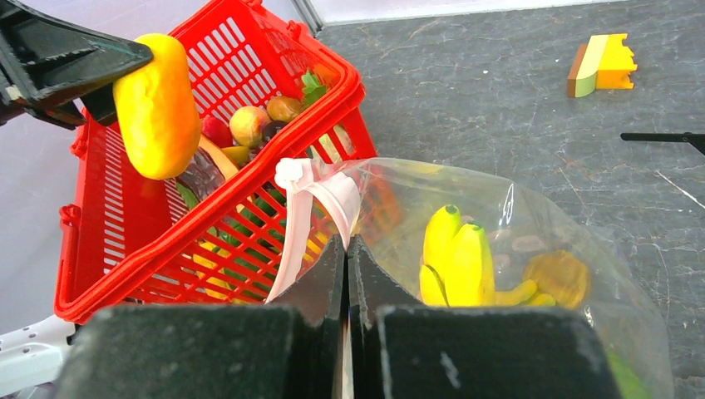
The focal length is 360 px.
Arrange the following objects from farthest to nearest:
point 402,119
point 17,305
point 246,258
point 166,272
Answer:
1. point 17,305
2. point 402,119
3. point 246,258
4. point 166,272

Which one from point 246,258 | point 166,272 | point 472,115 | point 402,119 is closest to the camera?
point 166,272

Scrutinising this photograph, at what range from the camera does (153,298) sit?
31.8 cm

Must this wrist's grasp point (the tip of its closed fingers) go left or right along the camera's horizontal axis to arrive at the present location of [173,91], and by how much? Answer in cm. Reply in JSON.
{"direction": "left", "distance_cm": 14.0}

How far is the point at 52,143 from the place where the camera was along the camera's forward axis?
1.990ft

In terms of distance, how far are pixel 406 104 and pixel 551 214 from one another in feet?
0.985

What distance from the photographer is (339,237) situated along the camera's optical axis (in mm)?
138

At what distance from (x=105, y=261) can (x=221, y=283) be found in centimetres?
13.1

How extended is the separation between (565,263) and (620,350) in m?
0.082

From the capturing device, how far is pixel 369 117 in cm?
62.5

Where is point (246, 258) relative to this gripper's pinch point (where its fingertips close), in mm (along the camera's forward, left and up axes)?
(203, 101, -40)

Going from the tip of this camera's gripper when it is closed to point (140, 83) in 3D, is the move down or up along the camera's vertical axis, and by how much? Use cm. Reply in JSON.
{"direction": "up", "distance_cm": 10.7}

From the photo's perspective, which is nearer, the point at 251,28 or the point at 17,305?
the point at 251,28

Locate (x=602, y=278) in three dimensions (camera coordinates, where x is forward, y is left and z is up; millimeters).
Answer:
(337, -238, -74)

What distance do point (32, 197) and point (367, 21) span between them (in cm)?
73.1

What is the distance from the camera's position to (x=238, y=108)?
26.68 inches

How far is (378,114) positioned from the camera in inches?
24.34

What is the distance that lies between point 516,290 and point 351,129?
207 mm

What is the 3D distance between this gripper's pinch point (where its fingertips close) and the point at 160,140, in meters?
0.212

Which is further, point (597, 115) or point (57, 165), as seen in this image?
point (57, 165)

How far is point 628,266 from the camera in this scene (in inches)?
13.36

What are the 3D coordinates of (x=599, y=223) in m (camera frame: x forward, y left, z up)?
(0.371, -0.260, -0.023)

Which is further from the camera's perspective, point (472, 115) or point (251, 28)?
point (251, 28)

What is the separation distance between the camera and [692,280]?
1.029ft

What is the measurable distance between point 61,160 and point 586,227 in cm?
79.8

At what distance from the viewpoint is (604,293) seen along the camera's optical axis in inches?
12.94

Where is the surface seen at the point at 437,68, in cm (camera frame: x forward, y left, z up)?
(61.5, -14.9, 22.7)
